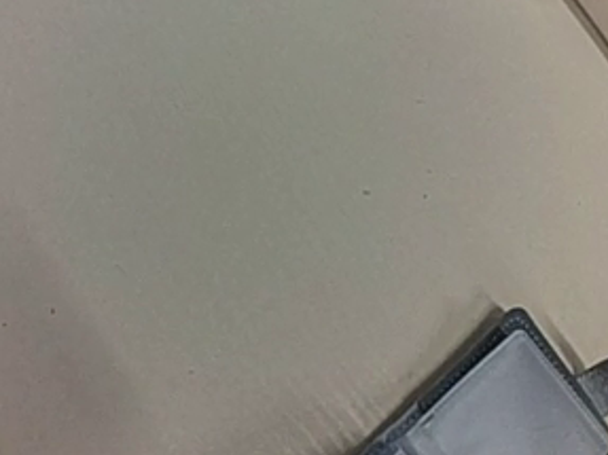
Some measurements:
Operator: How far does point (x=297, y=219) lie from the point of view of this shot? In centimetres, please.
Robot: 23.7 cm
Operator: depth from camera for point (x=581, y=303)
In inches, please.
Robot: 11.1 in
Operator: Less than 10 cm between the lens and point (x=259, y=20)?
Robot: No
